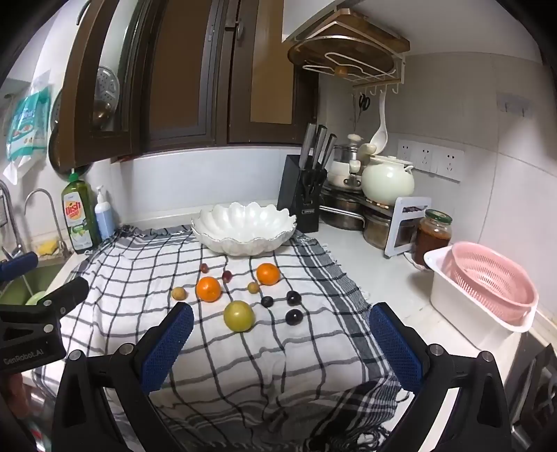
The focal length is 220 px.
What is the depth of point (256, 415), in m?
0.185
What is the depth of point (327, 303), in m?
0.369
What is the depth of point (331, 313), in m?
0.338
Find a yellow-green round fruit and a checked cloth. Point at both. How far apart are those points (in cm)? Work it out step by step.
Yellow-green round fruit: at (238, 315), depth ≈ 28.9 cm
Checked cloth: at (244, 348), depth ≈ 27.2 cm
Gap in the image plane ≈ 4.5 cm
Depth gap = 28.9 - 27.2 = 1.7 cm
Straight-line distance = sqrt(gap in the image plane^2 + depth gap^2) = sqrt(4.5^2 + 1.7^2) = 4.8 cm
